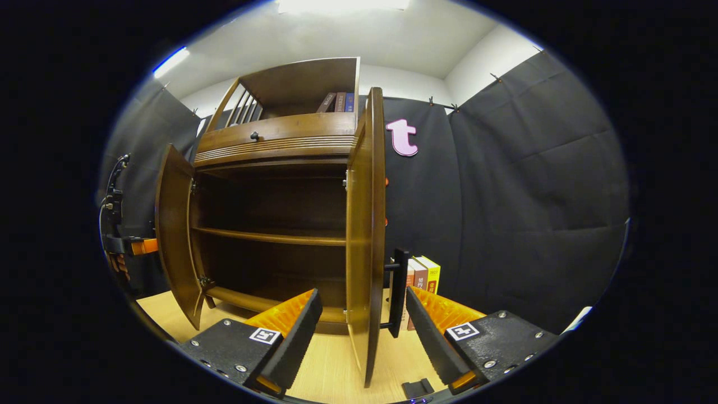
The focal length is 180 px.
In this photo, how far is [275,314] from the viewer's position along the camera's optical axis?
0.301ft

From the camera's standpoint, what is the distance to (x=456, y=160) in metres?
0.983

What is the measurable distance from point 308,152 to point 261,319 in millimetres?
431

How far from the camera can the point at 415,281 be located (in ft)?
1.560

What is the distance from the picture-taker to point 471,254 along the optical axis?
0.856 metres

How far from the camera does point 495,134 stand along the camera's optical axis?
716mm

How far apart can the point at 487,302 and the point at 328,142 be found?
111.6cm

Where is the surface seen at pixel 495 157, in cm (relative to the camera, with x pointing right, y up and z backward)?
(73.3, 30.2, -74.1)

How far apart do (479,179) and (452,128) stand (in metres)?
0.493

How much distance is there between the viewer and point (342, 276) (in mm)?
740

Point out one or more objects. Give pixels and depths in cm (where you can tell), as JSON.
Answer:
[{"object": "pale wooden table", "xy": [331, 370]}, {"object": "small dark knob", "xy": [254, 134], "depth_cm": 42.5}, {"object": "shoe cabinet", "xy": [268, 224]}]

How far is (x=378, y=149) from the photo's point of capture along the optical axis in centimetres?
15.4

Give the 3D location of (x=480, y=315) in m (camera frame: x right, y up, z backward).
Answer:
(0.075, -0.077, -0.073)

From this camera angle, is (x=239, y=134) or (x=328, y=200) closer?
(x=239, y=134)

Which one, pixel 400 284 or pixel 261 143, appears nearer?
pixel 400 284

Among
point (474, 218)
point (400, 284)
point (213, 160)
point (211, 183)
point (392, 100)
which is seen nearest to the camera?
point (400, 284)

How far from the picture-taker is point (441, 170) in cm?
97.9

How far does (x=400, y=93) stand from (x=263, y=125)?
1.603 metres
